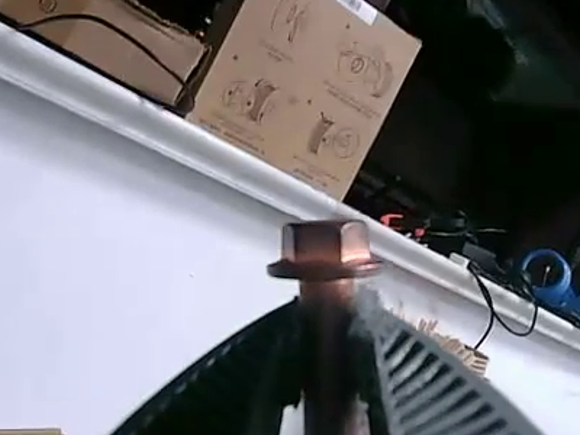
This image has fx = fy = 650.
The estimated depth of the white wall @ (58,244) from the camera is 49.0 cm.
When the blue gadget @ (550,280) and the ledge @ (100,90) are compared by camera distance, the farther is the blue gadget.
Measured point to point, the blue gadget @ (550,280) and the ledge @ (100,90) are 80.8 cm apart.
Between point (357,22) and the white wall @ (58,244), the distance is 33.7 cm.
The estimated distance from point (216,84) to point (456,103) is 64.2 cm.
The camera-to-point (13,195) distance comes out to 46.3 cm.
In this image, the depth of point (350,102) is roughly 64.2 cm.
